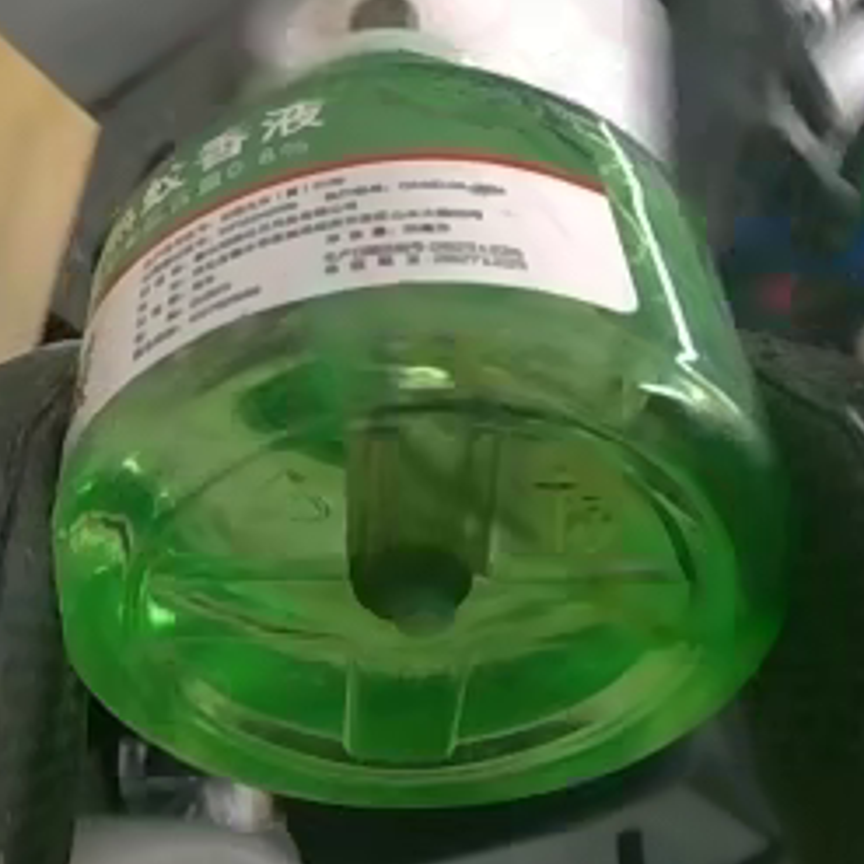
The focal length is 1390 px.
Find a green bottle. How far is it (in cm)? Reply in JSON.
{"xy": [421, 501], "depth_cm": 7.4}
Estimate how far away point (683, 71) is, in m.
0.181
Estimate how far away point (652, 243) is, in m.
0.077
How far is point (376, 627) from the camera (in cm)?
8.0
